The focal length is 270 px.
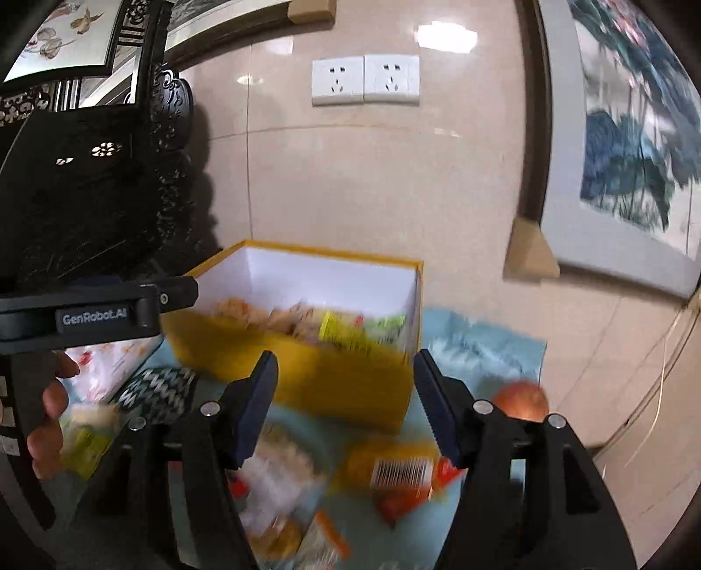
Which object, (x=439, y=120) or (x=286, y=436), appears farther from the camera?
(x=439, y=120)

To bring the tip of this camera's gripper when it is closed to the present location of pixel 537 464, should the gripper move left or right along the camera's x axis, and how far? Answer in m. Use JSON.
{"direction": "right", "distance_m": 0.052}

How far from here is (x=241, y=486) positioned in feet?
0.628

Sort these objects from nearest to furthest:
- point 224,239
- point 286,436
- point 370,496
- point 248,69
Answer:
1. point 370,496
2. point 286,436
3. point 248,69
4. point 224,239

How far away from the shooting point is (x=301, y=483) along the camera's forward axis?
0.191 metres

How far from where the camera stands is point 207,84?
1.230 ft

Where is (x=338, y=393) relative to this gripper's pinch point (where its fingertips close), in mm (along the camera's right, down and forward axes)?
(-10, 70, 125)

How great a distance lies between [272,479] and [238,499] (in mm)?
61

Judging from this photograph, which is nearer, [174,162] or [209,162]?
[174,162]

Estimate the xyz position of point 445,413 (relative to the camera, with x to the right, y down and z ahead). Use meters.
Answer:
(0.031, 0.040, 0.075)

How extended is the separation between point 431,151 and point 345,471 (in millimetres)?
430

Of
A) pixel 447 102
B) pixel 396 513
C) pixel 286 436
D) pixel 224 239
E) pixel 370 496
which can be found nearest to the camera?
pixel 396 513

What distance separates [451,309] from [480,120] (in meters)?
0.333

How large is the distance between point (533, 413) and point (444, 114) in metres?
0.413

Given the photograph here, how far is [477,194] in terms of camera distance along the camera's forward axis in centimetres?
37.1

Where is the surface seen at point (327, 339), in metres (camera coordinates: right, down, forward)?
(-0.025, 0.065, 0.331)

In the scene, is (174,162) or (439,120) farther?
(174,162)

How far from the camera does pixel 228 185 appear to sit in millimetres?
470

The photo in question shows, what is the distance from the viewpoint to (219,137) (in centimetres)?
42.7

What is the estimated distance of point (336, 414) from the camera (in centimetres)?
27.6

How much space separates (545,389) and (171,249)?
917 millimetres

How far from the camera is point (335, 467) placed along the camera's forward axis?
0.235 m

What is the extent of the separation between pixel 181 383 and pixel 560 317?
2.213 feet

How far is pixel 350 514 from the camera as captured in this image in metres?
0.188

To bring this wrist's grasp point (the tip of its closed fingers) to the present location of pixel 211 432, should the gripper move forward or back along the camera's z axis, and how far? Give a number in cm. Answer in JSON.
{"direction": "back", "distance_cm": 7.0}

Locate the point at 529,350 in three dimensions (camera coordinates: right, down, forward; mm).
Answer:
(299, 103, 361)

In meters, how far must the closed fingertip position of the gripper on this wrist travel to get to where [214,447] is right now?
0.082
